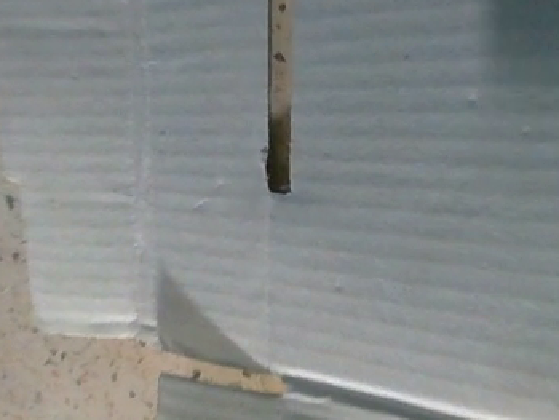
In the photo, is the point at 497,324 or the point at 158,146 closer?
the point at 497,324

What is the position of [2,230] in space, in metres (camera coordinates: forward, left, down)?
(0.175, 0.081, 0.006)

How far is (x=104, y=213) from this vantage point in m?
0.155

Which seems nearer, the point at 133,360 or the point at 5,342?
the point at 133,360

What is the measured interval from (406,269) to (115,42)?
83 millimetres

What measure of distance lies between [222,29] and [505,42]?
2.16 inches

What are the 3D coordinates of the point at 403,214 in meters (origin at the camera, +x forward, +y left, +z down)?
(0.120, -0.023, 0.001)

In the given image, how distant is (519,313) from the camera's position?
0.114 meters

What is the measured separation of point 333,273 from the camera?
0.423 ft

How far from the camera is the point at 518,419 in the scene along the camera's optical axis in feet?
0.384

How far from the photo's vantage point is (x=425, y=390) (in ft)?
0.408

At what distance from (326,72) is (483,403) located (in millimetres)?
69

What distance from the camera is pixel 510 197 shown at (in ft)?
0.365

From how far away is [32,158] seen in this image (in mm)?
164

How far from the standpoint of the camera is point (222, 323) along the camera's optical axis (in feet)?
0.472

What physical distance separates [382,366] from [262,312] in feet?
0.093

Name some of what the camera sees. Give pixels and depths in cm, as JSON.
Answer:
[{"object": "box", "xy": [382, 95], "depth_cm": 11.8}]

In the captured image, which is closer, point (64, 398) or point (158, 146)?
point (158, 146)
